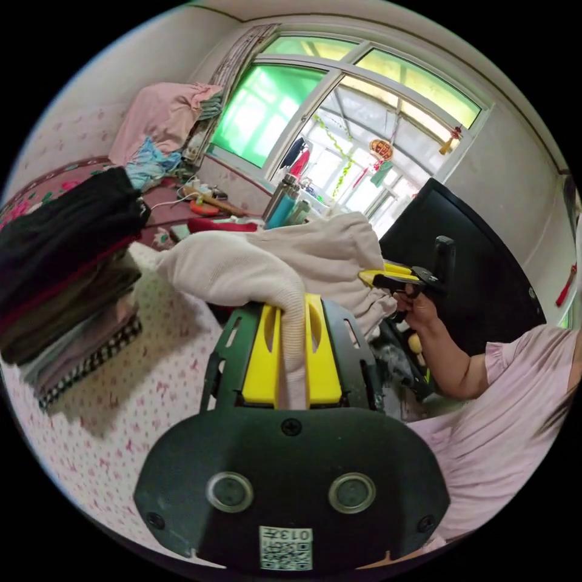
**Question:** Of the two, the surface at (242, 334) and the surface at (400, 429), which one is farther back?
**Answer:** the surface at (242, 334)

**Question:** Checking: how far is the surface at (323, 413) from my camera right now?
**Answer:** 5 centimeters

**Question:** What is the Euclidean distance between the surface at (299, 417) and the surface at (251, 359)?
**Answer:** 4 centimeters

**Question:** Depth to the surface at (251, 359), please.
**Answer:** 8 centimeters

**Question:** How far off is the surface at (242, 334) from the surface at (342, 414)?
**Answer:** 6 centimeters

